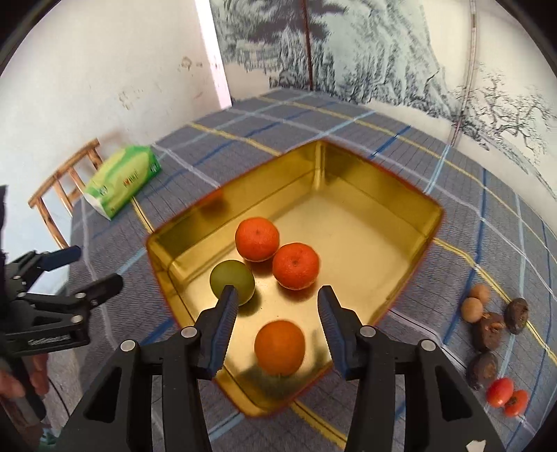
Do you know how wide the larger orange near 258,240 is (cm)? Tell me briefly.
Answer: The larger orange near 258,240 has a width of 3.9 cm.
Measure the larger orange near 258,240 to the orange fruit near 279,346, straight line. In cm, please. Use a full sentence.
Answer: The vector from the larger orange near 258,240 to the orange fruit near 279,346 has a length of 8.8 cm.
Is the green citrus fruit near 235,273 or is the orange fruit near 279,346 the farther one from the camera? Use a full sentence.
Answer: In this photo, of the green citrus fruit near 235,273 and the orange fruit near 279,346, the more distant one is the green citrus fruit.
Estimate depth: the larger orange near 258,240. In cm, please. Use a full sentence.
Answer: The range from the camera to the larger orange near 258,240 is 18.0 cm.
